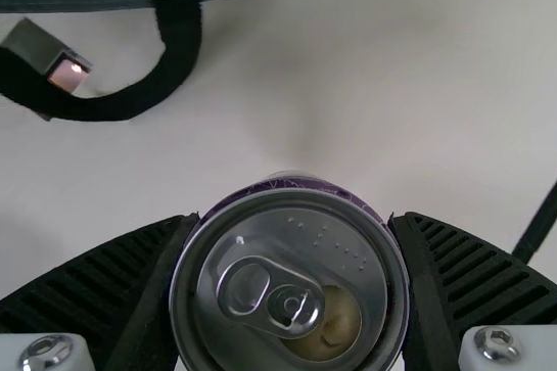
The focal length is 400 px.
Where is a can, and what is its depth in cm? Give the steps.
Position in the image: (289, 296)
Edge pixels: (178, 350), (399, 251)
Span in the image = sqrt((399 - 178)^2 + (350 - 251)^2) = 242 px
Real span ≈ 5.6 cm
Depth = focal length * real span / span in the image = 400 * 5.6 / 242 = 9.3 cm
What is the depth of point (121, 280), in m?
0.088
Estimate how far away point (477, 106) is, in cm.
35.3
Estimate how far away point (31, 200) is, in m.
0.317
